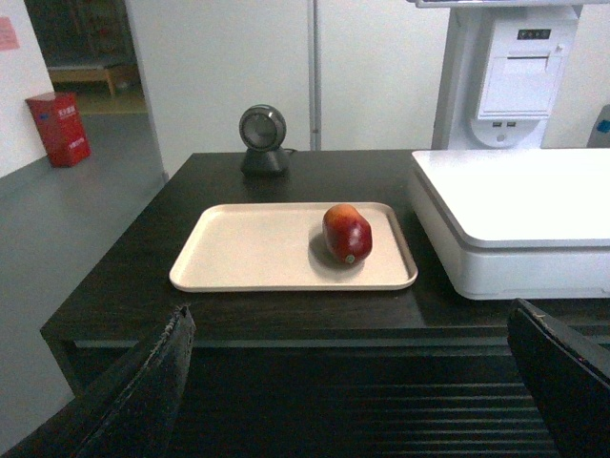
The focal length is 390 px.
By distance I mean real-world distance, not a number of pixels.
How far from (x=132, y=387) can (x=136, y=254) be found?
1.644ft

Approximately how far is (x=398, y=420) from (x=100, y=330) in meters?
0.35

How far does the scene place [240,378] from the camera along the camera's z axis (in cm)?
42.3

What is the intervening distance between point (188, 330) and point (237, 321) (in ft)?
1.05

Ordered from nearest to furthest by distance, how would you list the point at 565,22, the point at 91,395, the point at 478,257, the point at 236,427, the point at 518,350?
the point at 91,395 < the point at 518,350 < the point at 478,257 < the point at 236,427 < the point at 565,22

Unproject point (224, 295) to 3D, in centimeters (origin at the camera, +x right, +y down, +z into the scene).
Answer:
(-10.5, 6.7, 44.5)

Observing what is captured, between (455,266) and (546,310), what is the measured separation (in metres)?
0.11

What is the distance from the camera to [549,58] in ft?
1.91

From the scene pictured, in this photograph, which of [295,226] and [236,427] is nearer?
[236,427]

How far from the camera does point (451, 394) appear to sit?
1.421ft

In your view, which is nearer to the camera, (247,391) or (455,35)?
(247,391)

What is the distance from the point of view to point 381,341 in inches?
16.05

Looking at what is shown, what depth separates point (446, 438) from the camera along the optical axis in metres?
0.47

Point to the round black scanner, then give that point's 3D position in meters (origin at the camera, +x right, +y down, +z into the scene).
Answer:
(262, 138), at (-0.102, -0.192, 0.744)

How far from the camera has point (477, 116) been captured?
0.62m

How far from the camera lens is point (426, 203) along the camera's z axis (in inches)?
20.38

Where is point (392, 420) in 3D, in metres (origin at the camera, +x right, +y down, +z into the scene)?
(0.091, 0.216, 0.453)

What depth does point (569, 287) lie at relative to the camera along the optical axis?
39.1cm
